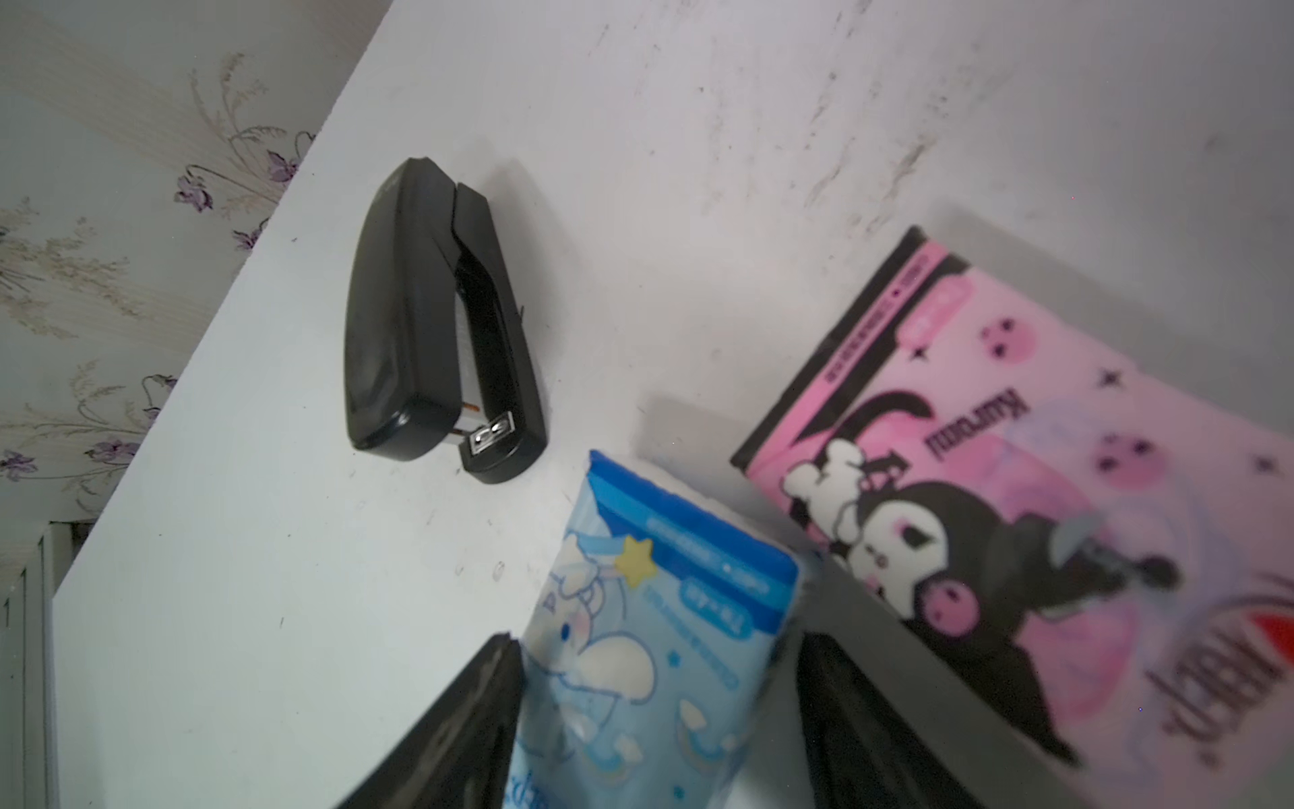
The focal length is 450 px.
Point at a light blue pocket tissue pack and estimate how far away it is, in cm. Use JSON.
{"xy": [672, 581], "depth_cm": 8.2}
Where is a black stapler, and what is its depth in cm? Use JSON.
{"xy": [435, 321], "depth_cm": 11.7}
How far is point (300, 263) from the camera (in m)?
0.236
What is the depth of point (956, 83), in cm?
10.4
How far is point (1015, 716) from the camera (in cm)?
6.0
